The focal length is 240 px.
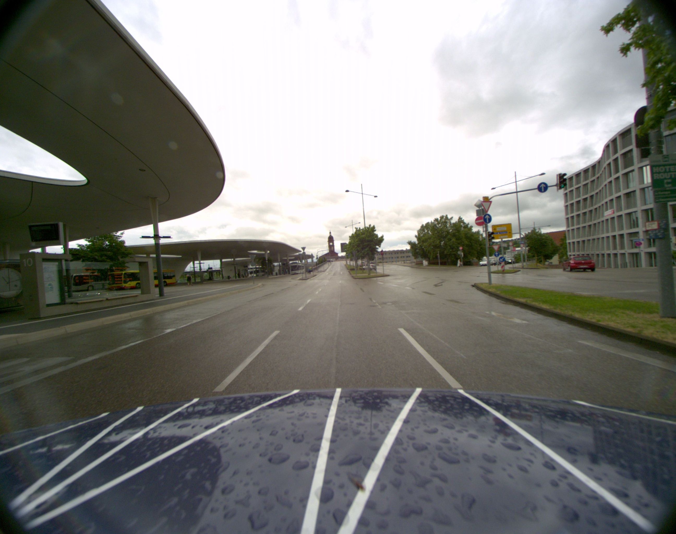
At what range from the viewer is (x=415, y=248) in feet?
203

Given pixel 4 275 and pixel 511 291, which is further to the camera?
pixel 4 275

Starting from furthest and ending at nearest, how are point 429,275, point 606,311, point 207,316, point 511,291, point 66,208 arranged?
point 429,275 > point 66,208 > point 511,291 > point 207,316 > point 606,311

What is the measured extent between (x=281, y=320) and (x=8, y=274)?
58.5ft

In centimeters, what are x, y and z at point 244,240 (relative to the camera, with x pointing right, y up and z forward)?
(-1798, 549, 4506)

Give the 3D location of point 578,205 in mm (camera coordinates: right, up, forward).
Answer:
(65049, 17476, 64677)

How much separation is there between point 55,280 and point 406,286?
18598 millimetres

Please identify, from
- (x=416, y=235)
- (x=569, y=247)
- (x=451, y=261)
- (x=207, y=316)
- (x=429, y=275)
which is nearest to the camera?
(x=207, y=316)

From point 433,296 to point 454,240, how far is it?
1789 inches

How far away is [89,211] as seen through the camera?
1854 cm

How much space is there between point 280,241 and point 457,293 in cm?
4555

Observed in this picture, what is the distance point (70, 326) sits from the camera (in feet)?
24.6

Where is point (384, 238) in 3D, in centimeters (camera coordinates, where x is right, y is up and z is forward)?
(608, 426, 3232)

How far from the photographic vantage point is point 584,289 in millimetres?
11901

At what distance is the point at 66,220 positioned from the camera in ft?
66.7

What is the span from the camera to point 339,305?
413 inches

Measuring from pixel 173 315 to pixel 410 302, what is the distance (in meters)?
10.1

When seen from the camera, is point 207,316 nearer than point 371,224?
Yes

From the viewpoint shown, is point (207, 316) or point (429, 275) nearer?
point (207, 316)

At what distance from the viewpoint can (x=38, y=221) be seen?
19975 mm

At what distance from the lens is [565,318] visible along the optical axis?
6.28 meters

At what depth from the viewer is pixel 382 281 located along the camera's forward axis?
23.1m

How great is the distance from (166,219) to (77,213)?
6346mm
